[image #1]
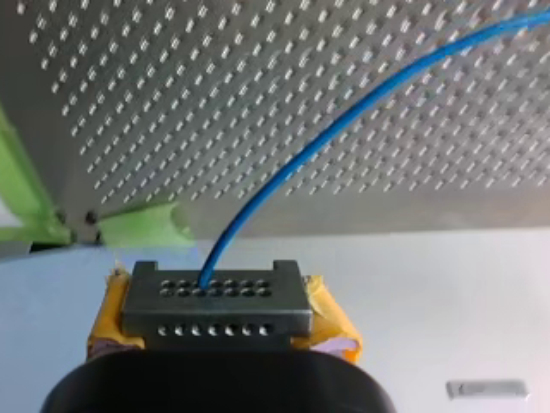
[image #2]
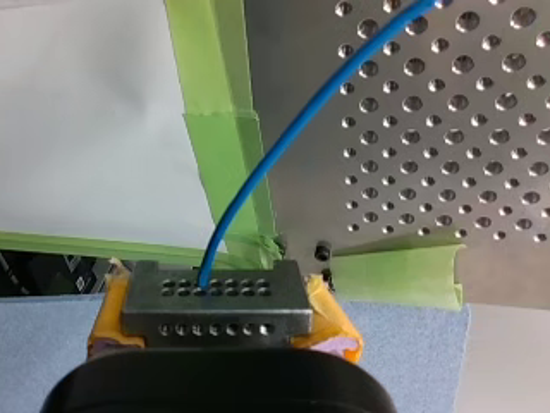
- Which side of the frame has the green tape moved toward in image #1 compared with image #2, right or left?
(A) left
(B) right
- (A)
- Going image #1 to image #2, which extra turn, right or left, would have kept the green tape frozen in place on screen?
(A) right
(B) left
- (A)
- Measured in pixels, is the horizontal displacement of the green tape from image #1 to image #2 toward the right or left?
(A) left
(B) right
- (B)
